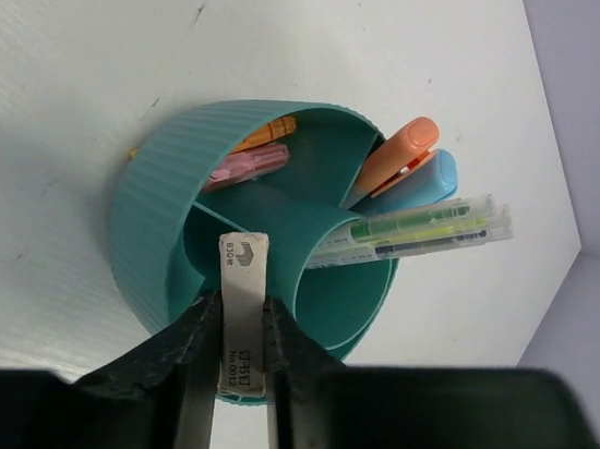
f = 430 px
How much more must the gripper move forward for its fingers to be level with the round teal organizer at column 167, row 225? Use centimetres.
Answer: About 2.9cm.
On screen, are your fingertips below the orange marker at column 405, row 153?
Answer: Yes.
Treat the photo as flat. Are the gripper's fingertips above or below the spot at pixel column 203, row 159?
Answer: Below.
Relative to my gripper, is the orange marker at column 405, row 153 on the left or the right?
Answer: Right.
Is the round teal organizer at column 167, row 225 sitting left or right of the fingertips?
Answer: Left.
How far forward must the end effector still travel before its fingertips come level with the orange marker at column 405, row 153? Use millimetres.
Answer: About 67mm.
